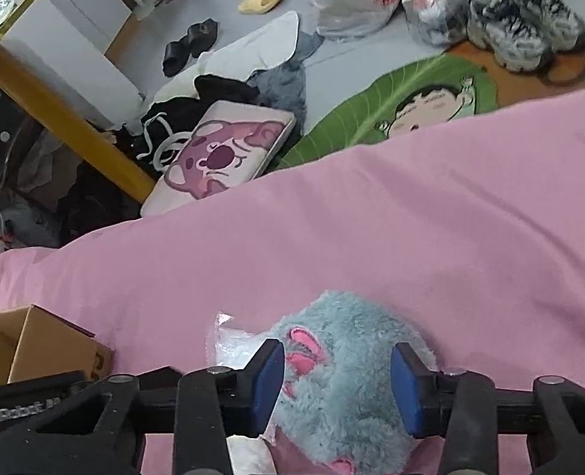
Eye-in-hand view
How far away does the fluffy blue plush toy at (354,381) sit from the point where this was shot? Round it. 19 cm.
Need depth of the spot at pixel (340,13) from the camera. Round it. 114 cm.
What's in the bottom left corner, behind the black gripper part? A cardboard box
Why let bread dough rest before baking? Resting gives the yeast time to make gas, so the dough rises and the bread turns out lighter.
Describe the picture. A black gripper reaches over a pink sheet toward a fluffy blue-grey item with pink parts, with a patterned mat, a green mat and shoes on the floor beyond.
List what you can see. A pink sheet, a fluffy blue-grey item, a cardboard box, black gripper fingers, a green mat, a pink patterned item and some shoes.
